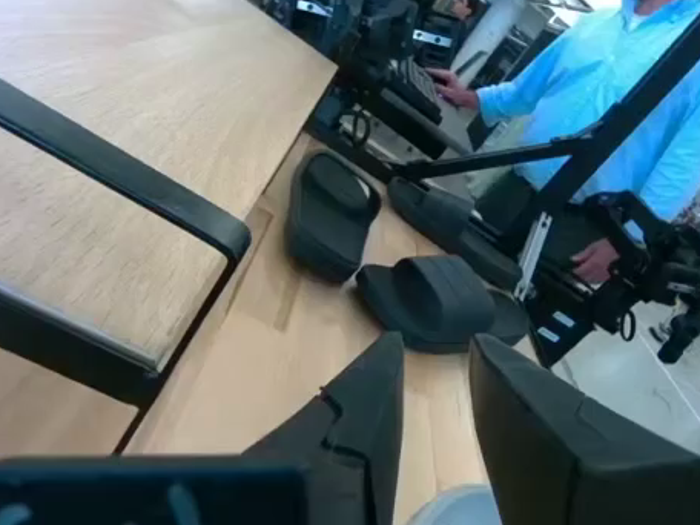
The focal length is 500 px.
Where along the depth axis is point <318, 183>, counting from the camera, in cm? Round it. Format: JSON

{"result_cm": 51}

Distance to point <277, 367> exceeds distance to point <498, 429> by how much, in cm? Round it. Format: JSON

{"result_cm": 26}

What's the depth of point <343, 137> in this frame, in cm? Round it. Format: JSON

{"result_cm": 72}

